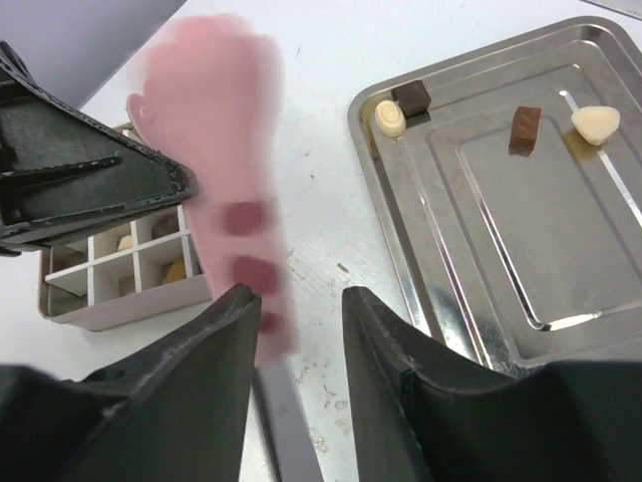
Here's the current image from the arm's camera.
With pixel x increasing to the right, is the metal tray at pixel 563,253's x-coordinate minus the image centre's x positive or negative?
positive
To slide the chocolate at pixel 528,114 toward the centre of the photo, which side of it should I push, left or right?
right
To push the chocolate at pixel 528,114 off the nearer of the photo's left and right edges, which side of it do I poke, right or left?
left
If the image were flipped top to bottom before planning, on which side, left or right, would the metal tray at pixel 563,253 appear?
right
